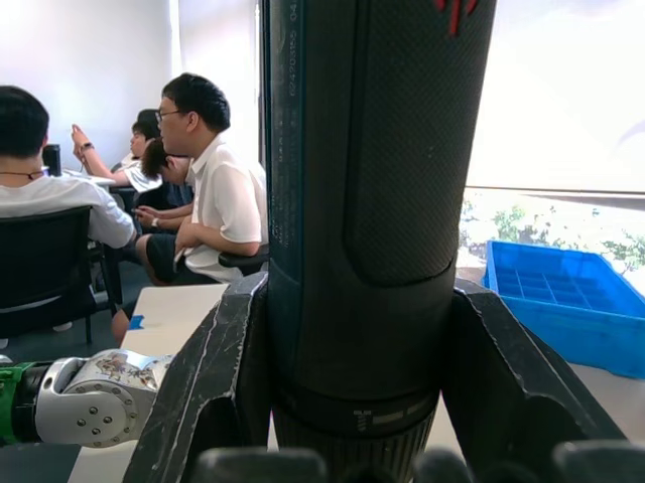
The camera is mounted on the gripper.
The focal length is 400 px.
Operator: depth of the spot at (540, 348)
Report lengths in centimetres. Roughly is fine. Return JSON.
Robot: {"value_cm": 6}
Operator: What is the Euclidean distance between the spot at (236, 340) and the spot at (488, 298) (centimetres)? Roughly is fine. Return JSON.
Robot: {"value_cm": 5}
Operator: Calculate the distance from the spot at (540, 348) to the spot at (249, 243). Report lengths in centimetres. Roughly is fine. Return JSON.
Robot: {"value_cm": 106}
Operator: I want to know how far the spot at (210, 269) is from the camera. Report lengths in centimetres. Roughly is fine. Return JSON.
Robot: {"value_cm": 119}
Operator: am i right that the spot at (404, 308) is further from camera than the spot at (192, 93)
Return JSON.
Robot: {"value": false}
